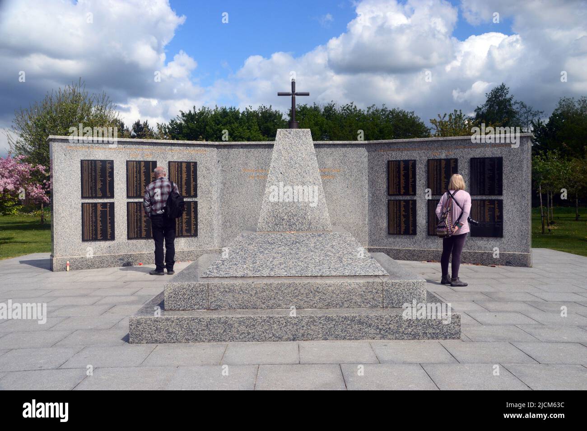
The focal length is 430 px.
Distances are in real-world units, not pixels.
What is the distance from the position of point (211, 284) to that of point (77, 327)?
1883 millimetres

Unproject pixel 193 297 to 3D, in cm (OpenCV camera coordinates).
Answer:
(-117, 97, 507)

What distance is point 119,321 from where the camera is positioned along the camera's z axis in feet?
18.6

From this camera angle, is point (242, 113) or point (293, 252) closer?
point (293, 252)

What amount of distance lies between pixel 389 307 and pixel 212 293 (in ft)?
6.93

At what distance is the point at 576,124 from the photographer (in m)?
49.9

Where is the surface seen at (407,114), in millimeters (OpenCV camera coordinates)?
(14958, -13129, 56344)

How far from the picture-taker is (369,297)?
5137 millimetres

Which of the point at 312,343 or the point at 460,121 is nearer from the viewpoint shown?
the point at 312,343

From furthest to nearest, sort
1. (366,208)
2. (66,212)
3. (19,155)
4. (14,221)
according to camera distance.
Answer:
(14,221) > (19,155) > (366,208) > (66,212)

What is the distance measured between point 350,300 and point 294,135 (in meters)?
2.70

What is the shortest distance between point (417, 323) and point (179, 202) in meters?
5.65

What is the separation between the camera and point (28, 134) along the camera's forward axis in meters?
26.9

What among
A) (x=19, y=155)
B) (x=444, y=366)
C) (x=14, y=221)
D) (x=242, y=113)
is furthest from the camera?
(x=242, y=113)

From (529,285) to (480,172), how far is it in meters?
3.40

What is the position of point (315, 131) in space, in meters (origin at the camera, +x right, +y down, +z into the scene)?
(2.61, -9.79, 50.41)

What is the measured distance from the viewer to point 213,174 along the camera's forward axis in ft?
37.7

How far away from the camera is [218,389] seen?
3.55m

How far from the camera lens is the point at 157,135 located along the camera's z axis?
4266 cm

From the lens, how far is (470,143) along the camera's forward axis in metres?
10.4

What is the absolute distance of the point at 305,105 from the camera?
6088 cm

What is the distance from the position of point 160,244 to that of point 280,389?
6.22 meters

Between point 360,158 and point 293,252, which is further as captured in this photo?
point 360,158
